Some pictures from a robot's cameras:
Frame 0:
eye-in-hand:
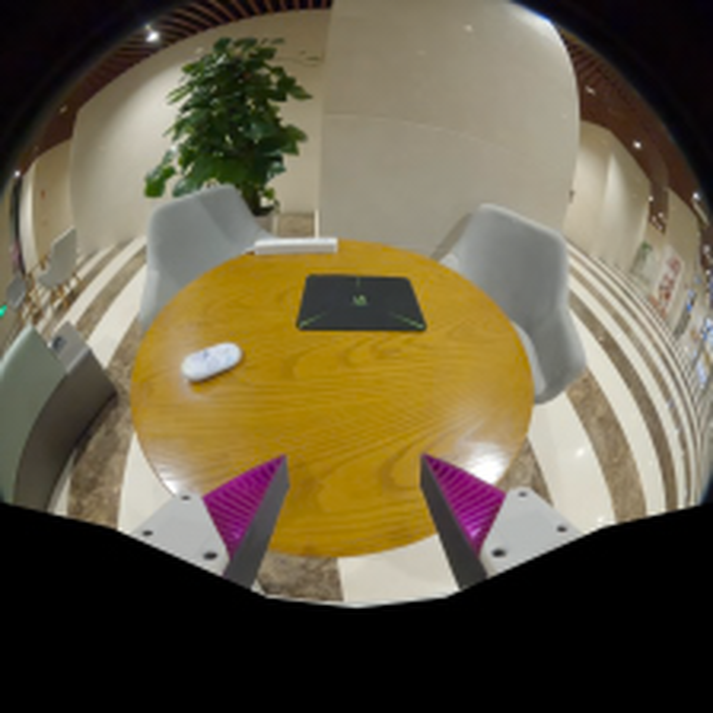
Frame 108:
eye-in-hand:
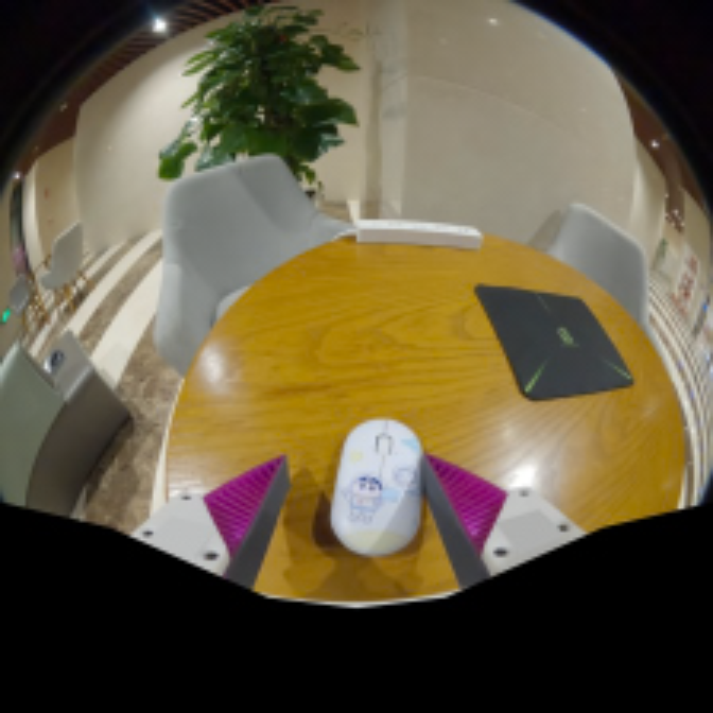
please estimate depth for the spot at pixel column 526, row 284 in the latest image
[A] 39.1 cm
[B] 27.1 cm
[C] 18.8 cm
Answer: [A]
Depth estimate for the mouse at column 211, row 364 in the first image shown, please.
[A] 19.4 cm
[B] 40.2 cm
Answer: [B]
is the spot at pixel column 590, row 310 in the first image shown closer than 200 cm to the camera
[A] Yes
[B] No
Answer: [B]
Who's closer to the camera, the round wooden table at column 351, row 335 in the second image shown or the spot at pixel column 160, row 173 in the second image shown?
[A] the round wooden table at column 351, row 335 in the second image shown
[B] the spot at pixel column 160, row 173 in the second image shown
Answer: [A]
